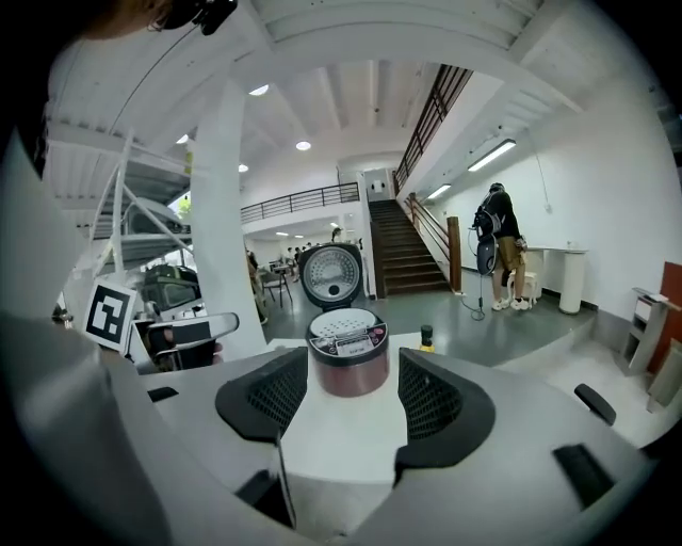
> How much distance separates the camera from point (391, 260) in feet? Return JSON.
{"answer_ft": 11.0}
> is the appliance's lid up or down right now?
The lid is up, standing open.
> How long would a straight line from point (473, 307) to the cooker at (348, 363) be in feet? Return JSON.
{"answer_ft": 7.5}
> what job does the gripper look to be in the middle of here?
handling a rice cooker
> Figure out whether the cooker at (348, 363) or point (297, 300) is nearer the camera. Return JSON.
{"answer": "cooker at (348, 363)"}
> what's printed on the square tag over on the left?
a black and white fiducial marker
